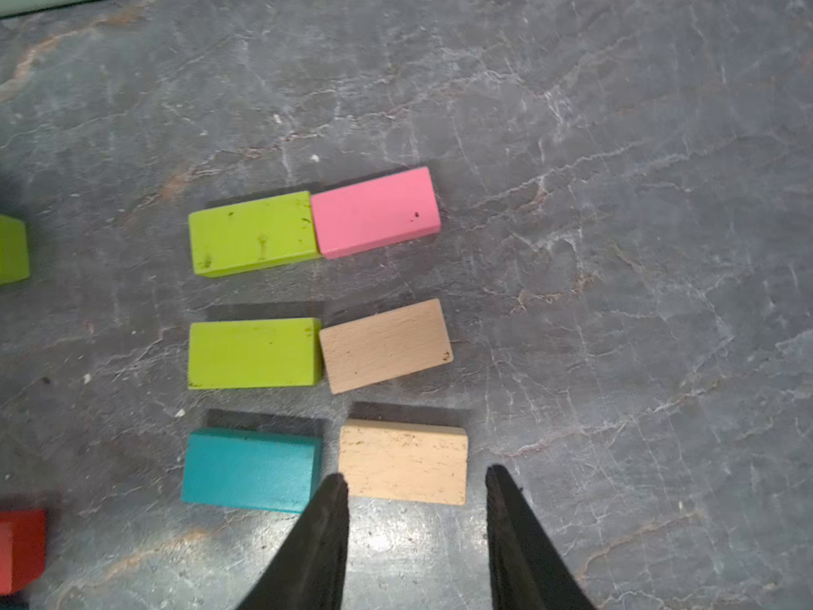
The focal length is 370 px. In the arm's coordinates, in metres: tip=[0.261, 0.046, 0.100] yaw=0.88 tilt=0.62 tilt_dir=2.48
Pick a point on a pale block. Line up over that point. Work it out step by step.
Pale block: pixel (403, 460)
Where the gripper would land: (419, 438)
Gap right in the image: about -0.008 m
Gap up in the image: about -0.009 m
Image right, in the arm's axes = (cos(yaw), sin(yaw)) = (cos(0.88), sin(0.88)) = (0.637, 0.771)
Image up, in the arm's axes = (-sin(yaw), cos(yaw)) = (-0.771, 0.637)
Move = gap right * image right + gap up * image up = -0.008 * (0.637, 0.771) + (-0.009) * (-0.771, 0.637) = (0.002, -0.012) m
Target = tip + move = (0.261, 0.046) + (0.002, -0.012) = (0.263, 0.034) m
Distance to move = sqrt(0.002^2 + (-0.012)^2) = 0.012 m
Lined up already (within 0.02 m)? 0.012 < 0.02, so yes
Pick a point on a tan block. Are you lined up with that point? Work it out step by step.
Tan block: pixel (387, 345)
Where the gripper would land: (419, 438)
Gap right in the image: about -0.016 m
Gap up in the image: about 0.040 m
Image right, in the arm's axes = (cos(yaw), sin(yaw)) = (cos(0.88), sin(0.88)) = (0.637, 0.771)
Image up, in the arm's axes = (-sin(yaw), cos(yaw)) = (-0.771, 0.637)
Move = gap right * image right + gap up * image up = -0.016 * (0.637, 0.771) + 0.040 * (-0.771, 0.637) = (-0.041, 0.013) m
Target = tip + move = (0.261, 0.046) + (-0.041, 0.013) = (0.220, 0.059) m
Distance to move = sqrt((-0.041)^2 + 0.013^2) = 0.043 m
Lined up (within 0.02 m)? 0.043 >= 0.02, so no
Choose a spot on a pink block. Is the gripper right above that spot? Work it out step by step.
Pink block: pixel (375, 212)
Where the gripper would land: (419, 438)
Gap right in the image: about -0.023 m
Gap up in the image: about 0.099 m
Image right, in the arm's axes = (cos(yaw), sin(yaw)) = (cos(0.88), sin(0.88)) = (0.637, 0.771)
Image up, in the arm's axes = (-sin(yaw), cos(yaw)) = (-0.771, 0.637)
Move = gap right * image right + gap up * image up = -0.023 * (0.637, 0.771) + 0.099 * (-0.771, 0.637) = (-0.091, 0.045) m
Target = tip + move = (0.261, 0.046) + (-0.091, 0.045) = (0.170, 0.091) m
Distance to move = sqrt((-0.091)^2 + 0.045^2) = 0.102 m
Lined up (within 0.02 m)? 0.102 >= 0.02, so no
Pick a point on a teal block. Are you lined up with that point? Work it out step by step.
Teal block: pixel (249, 470)
Where the gripper would land: (419, 438)
Gap right in the image: about -0.080 m
Gap up in the image: about -0.015 m
Image right, in the arm's axes = (cos(yaw), sin(yaw)) = (cos(0.88), sin(0.88)) = (0.637, 0.771)
Image up, in the arm's axes = (-sin(yaw), cos(yaw)) = (-0.771, 0.637)
Move = gap right * image right + gap up * image up = -0.080 * (0.637, 0.771) + (-0.015) * (-0.771, 0.637) = (-0.039, -0.071) m
Target = tip + move = (0.261, 0.046) + (-0.039, -0.071) = (0.222, -0.025) m
Distance to move = sqrt((-0.039)^2 + (-0.071)^2) = 0.081 m
Lined up (within 0.02 m)? 0.081 >= 0.02, so no
